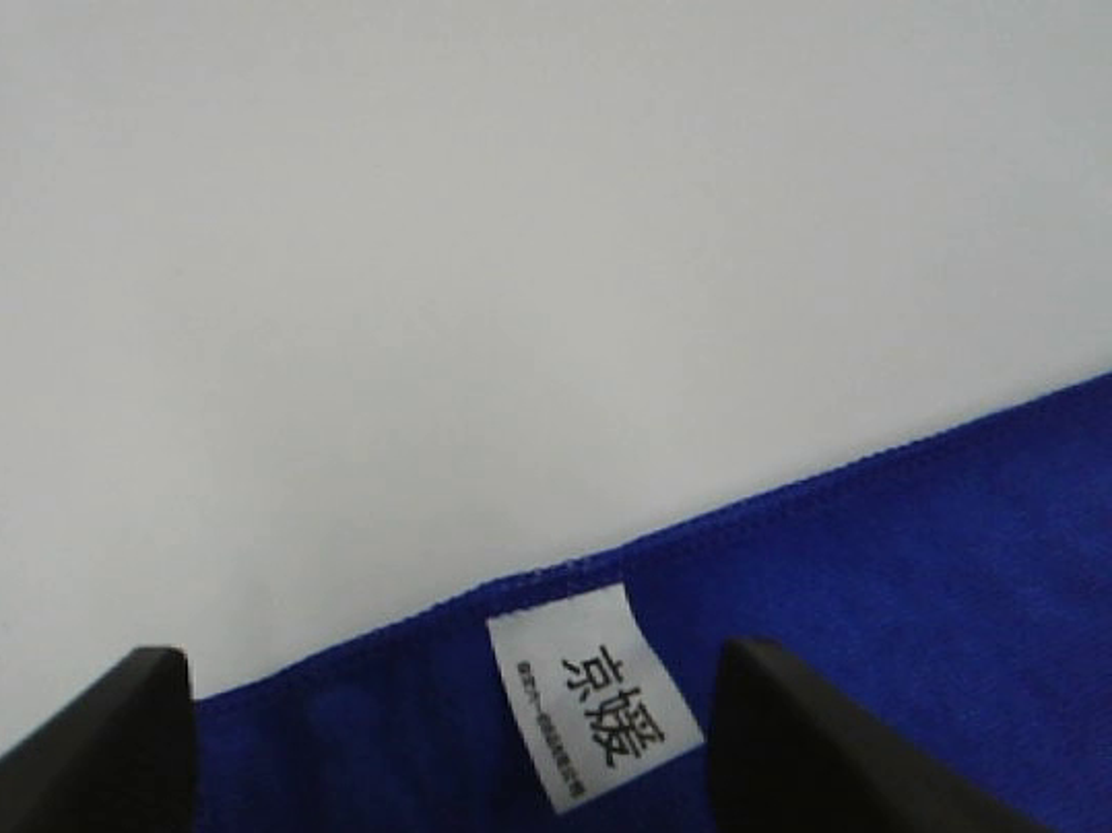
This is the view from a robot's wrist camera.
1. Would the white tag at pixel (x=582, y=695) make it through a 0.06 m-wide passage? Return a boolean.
True
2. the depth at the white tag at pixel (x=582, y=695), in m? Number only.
0.175
